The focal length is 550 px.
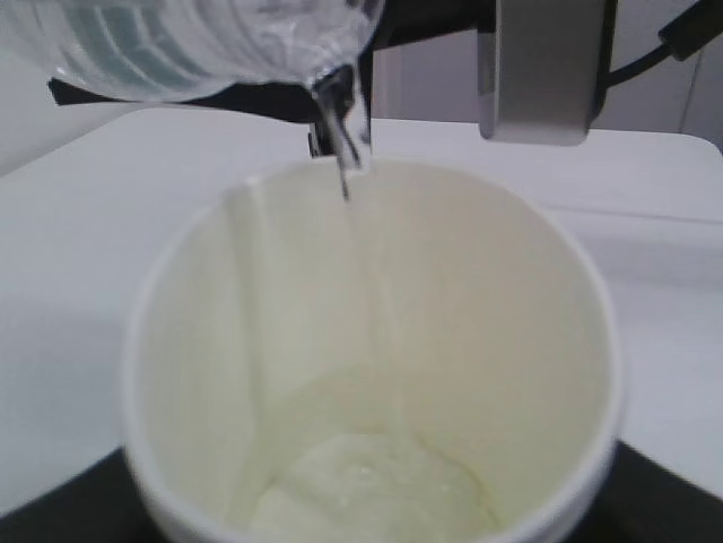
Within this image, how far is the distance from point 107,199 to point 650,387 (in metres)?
0.39

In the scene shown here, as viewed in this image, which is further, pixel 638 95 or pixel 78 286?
pixel 638 95

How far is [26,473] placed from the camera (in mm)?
218

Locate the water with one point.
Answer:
[342, 135]

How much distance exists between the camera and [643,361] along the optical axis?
25.7 cm

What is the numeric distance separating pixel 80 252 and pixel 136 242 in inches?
1.33

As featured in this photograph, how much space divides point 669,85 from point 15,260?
1571 mm

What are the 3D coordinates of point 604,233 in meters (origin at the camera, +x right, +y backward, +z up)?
(0.156, -0.358, 0.012)

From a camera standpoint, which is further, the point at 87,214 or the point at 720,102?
the point at 720,102

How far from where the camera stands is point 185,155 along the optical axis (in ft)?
1.67

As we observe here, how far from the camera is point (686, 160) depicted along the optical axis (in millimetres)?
454

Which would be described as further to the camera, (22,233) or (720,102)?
(720,102)

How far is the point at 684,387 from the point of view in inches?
9.53

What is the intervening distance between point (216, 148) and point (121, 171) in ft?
0.28

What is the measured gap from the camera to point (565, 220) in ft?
1.23

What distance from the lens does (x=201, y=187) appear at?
445mm

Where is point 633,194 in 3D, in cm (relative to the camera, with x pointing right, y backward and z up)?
(19.6, -40.4, 4.3)

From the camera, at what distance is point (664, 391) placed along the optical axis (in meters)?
0.24
